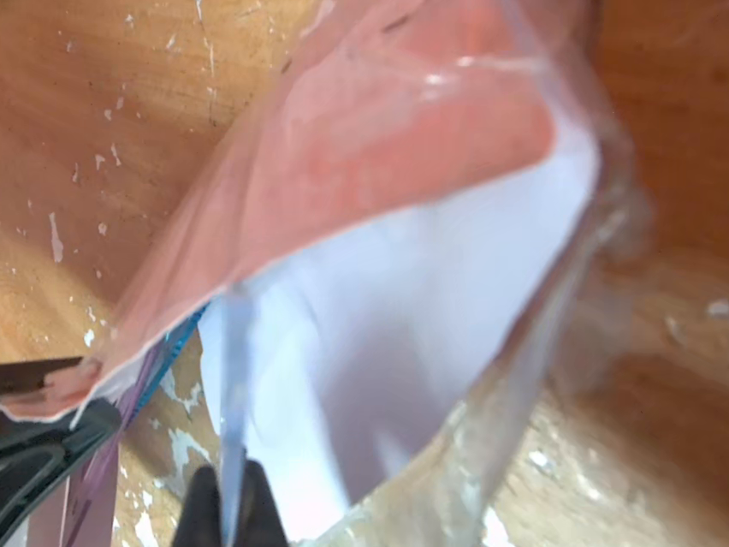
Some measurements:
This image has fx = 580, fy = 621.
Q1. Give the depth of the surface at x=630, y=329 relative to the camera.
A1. I'd estimate 10.6 cm.

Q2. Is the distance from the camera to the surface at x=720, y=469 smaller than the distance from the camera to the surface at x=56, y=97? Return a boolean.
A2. true

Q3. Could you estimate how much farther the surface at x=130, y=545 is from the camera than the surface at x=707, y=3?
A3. By about 12.6 cm.

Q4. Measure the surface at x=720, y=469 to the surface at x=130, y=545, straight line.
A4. Straight line: 18.8 cm.

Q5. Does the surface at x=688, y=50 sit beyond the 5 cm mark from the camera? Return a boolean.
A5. true

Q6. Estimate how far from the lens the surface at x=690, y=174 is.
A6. Estimated at 9.6 cm.

